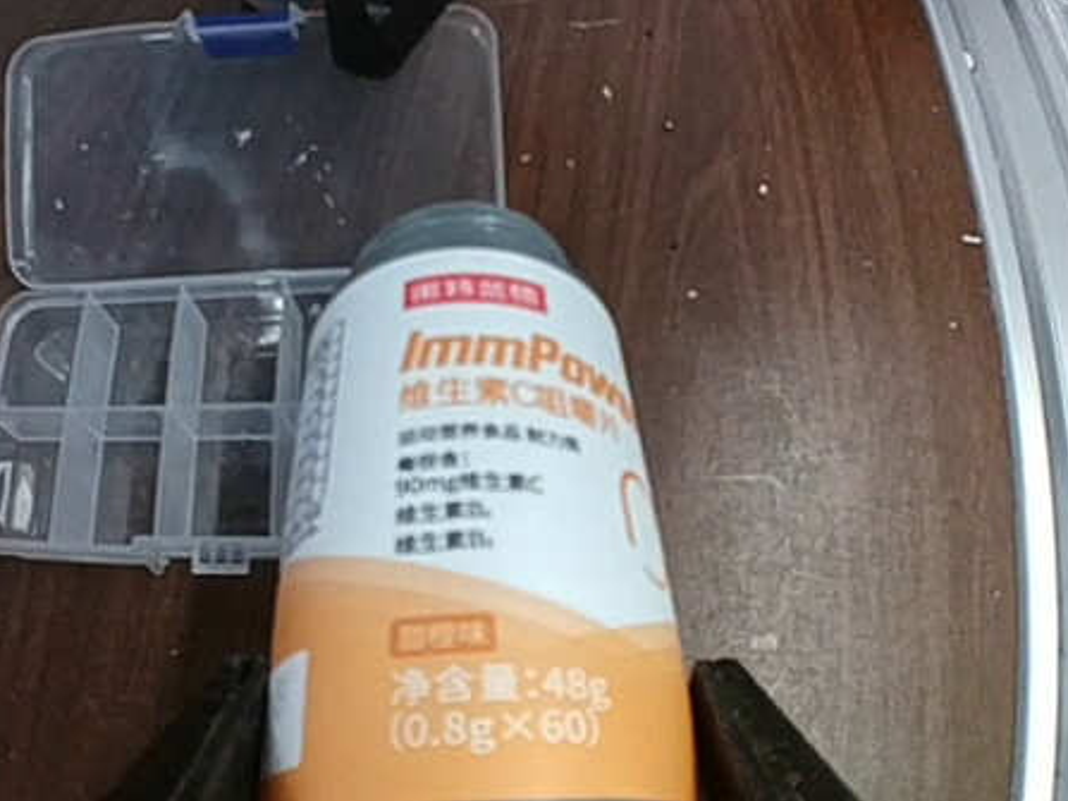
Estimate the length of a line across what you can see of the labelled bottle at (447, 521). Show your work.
True span ≈ 4.5 cm
Edge pixels: (287, 521), (655, 521)
Span in the image = 655 - 287 = 368 px
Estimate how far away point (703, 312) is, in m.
0.20
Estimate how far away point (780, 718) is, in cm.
7.5
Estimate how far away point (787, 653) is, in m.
0.15
